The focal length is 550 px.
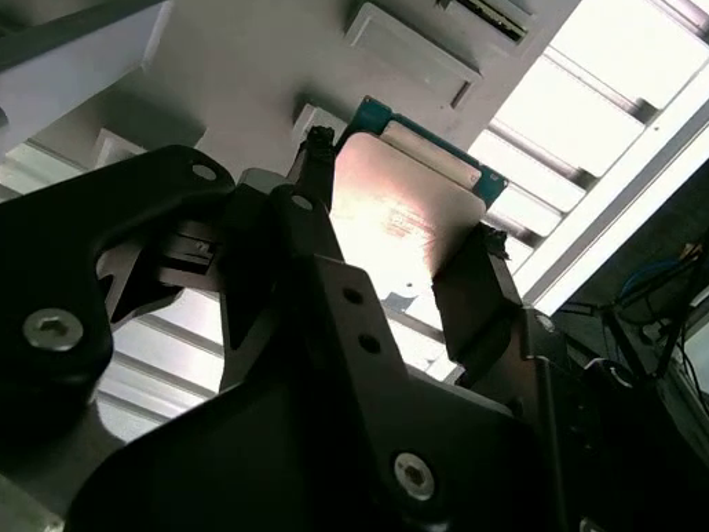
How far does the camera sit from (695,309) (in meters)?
1.185

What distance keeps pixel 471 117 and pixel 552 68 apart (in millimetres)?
41

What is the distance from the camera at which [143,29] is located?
0.688ft

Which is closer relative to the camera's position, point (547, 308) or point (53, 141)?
point (53, 141)

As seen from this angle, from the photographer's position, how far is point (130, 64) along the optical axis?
0.216 metres

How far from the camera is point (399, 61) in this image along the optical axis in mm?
219

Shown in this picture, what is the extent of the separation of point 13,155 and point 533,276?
0.905ft

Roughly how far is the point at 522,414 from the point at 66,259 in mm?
75

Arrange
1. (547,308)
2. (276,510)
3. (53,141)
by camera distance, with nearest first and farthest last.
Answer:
1. (276,510)
2. (53,141)
3. (547,308)

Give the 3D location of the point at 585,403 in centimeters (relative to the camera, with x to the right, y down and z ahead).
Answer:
(4.0, 2.4, 9.4)

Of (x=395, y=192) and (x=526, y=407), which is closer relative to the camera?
(x=526, y=407)

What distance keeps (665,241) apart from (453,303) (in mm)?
1301

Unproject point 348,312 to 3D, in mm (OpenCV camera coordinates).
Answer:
(-1, 7, 82)

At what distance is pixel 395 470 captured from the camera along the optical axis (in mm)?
63

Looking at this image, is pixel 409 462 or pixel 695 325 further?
pixel 695 325

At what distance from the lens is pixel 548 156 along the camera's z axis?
260 mm

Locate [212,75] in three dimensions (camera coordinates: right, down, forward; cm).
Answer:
(-6.2, -8.3, 23.6)

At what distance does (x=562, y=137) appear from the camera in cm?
25.3

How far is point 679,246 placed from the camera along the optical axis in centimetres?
125.1

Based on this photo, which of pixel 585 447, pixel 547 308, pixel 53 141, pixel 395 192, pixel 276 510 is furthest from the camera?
pixel 547 308

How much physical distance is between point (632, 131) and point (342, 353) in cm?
23.2

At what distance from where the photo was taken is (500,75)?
0.230m

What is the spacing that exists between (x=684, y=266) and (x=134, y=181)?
1249 mm
